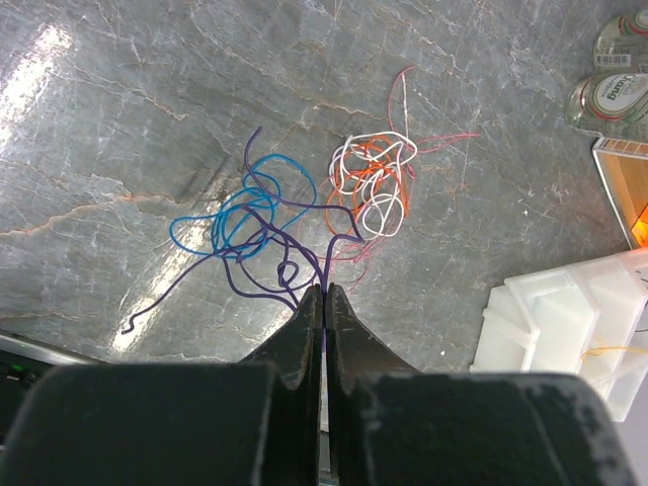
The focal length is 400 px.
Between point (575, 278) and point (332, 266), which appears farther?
point (575, 278)

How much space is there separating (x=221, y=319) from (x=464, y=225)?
27.6cm

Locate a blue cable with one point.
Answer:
[243, 218]

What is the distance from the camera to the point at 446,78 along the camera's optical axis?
36.0cm

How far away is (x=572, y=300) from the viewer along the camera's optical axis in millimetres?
511

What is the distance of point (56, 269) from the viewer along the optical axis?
267 mm

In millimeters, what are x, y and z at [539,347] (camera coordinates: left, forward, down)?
(-298, 562, 148)

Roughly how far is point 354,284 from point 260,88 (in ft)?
0.661

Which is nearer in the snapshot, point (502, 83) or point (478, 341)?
point (502, 83)

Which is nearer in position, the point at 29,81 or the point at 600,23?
the point at 29,81

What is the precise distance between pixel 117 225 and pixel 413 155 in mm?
242

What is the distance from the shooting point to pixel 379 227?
1.261ft

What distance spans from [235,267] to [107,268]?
93 mm

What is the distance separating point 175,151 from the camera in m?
0.275

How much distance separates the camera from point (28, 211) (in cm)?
24.8

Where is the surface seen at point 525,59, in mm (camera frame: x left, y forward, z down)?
(-197, 396, -186)

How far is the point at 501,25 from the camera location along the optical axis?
1.207ft

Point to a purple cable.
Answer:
(265,275)

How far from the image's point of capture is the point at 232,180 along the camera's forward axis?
0.301m
